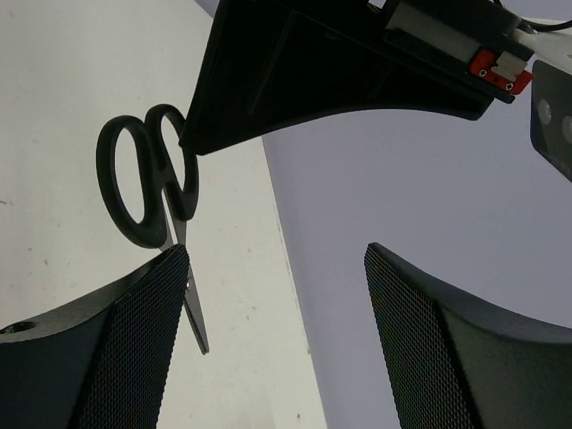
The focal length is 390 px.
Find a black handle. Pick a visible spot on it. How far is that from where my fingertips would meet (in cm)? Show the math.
Where the fingertips would meet: at (275, 242), depth ≈ 14.9 cm
Black handle: at (147, 233), depth ≈ 14.5 cm
Ahead = object depth - fingertip depth = 14.5 - 14.9 = -0.4 cm
Right of the fingertips ≈ -4.7 cm
Down from the fingertips ≈ -0.4 cm
Straight-line distance = sqrt(ahead^2 + right^2 + down^2) = sqrt((-0.4)^2 + (-4.7)^2 + (-0.4)^2) = 4.7 cm
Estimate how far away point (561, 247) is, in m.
0.621
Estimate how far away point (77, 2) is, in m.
0.420
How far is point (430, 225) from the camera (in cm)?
70.6
